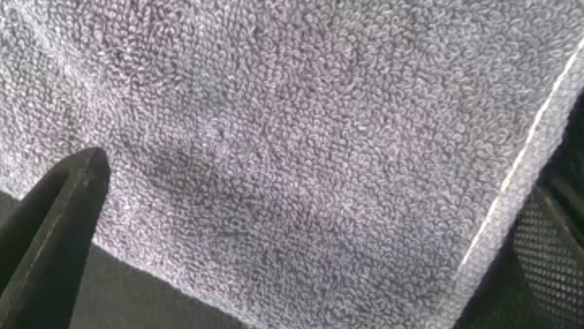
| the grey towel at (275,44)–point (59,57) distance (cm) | 6.6 |
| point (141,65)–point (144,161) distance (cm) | 2.9 |
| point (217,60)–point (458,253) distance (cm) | 7.7 |
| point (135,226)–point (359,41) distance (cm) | 9.4 |
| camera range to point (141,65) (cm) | 13.6 |
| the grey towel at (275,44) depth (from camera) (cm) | 12.3 |
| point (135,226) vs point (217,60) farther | point (135,226) |
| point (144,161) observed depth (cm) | 15.1 |
